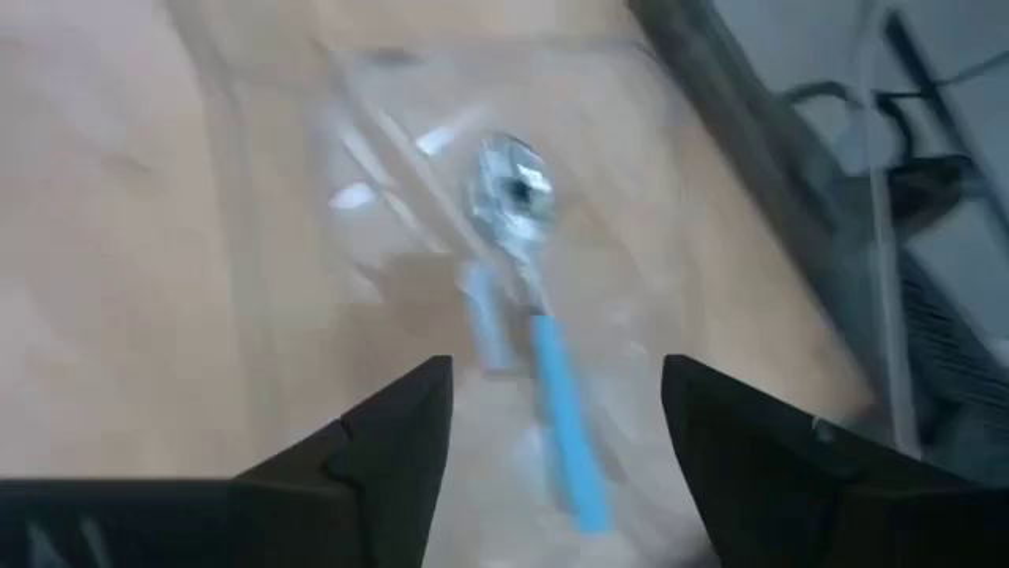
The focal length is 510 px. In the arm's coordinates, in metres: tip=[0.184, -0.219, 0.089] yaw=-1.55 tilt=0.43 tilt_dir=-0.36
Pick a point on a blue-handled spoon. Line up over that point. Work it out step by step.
Blue-handled spoon: pixel (536, 330)
Where the gripper would land: (497, 341)
Error right in the picture: about 0.016 m
Error up in the picture: about 0.004 m
Picture right, in the arm's axes = (cos(yaw), sin(yaw)) = (cos(-1.55), sin(-1.55)) = (0.021, -1.000)
Picture up, in the arm's axes = (-sin(yaw), cos(yaw)) = (1.000, 0.021)
Move = error right * picture right + error up * picture up = 0.016 * (0.021, -1.000) + 0.004 * (1.000, 0.021) = (0.004, -0.016) m
New position = tip + move = (0.184, -0.219) + (0.004, -0.016) = (0.188, -0.235) m
Distance to move = sqrt(0.004^2 + (-0.016)^2) = 0.016 m
Lined up before moving (within 0.02 m)? 0.016 < 0.02, so yes
